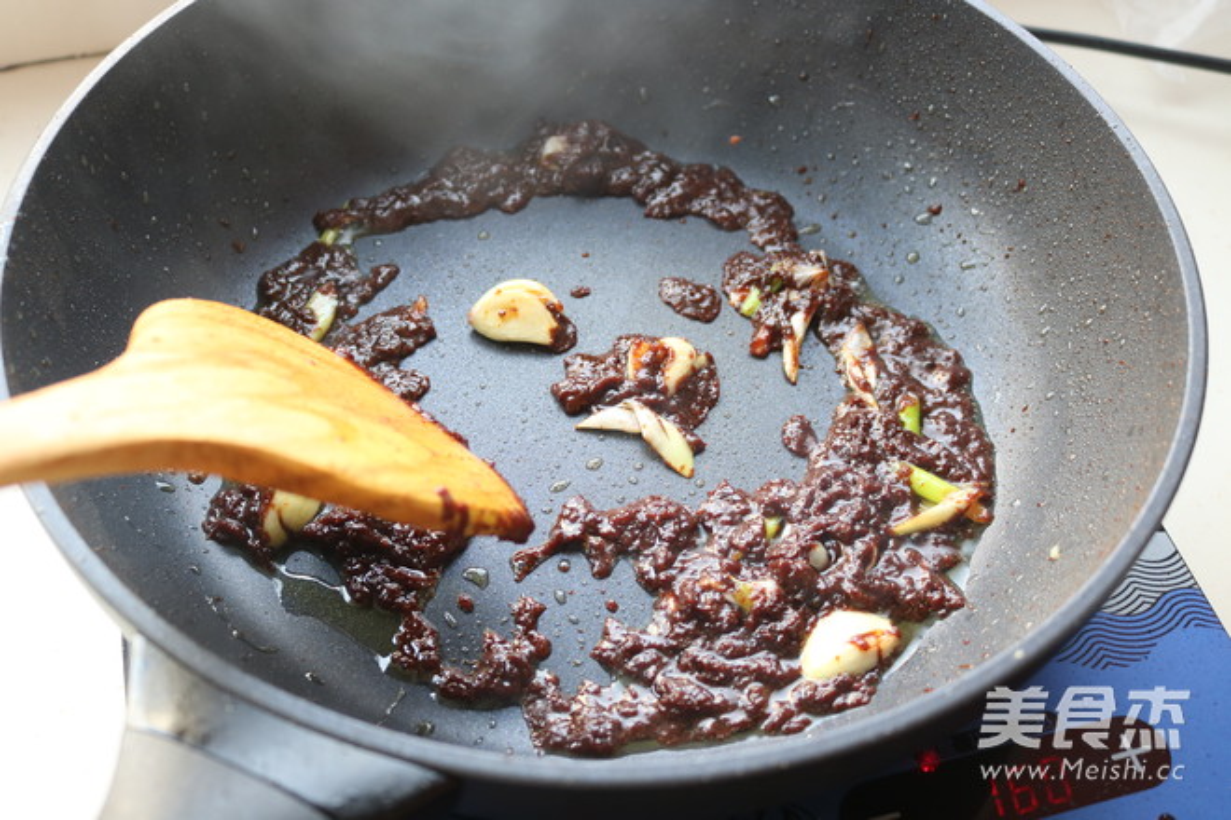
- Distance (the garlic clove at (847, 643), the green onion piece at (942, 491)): 6 centimetres
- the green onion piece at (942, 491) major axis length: 3 centimetres
